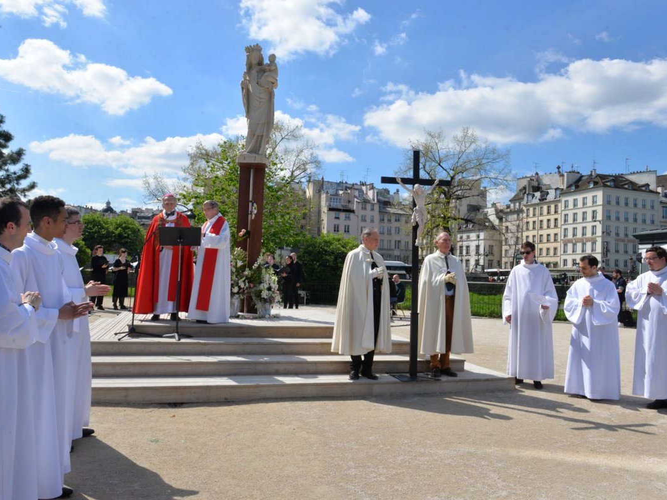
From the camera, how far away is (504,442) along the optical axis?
5735 millimetres

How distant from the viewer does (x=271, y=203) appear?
31689mm

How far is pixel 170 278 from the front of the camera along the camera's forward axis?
30.8 feet

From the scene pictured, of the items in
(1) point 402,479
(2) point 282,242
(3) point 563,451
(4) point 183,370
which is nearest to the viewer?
(1) point 402,479

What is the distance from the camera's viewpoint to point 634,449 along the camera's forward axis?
5724 millimetres

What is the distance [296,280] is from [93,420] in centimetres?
1310

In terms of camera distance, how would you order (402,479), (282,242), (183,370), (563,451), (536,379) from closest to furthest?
(402,479)
(563,451)
(183,370)
(536,379)
(282,242)

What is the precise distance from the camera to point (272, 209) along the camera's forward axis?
32.0 m

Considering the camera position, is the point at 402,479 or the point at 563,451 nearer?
the point at 402,479

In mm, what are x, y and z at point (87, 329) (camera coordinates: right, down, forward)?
(-2467, 800, 5304)

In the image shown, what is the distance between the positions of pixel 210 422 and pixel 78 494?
205 cm

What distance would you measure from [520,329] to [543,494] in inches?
194

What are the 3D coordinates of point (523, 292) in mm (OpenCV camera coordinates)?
(3216, 726, 9124)

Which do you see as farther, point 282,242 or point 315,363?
point 282,242

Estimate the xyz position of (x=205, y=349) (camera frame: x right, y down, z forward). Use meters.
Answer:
(-1.98, 1.54, 8.22)

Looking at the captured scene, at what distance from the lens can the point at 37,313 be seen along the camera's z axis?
11.2ft

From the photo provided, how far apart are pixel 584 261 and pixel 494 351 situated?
16.3 ft

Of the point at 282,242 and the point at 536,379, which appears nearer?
the point at 536,379

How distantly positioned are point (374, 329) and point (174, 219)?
4211 mm

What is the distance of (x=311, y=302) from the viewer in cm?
2536

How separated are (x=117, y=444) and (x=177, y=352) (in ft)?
9.64

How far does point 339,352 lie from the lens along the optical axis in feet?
25.7

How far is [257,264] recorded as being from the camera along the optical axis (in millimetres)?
11021
